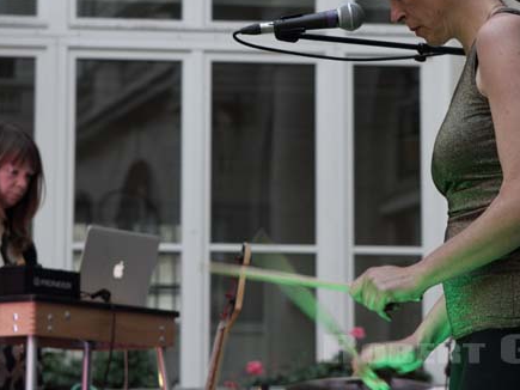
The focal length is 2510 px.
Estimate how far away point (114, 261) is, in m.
8.86
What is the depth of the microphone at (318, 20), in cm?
518.9
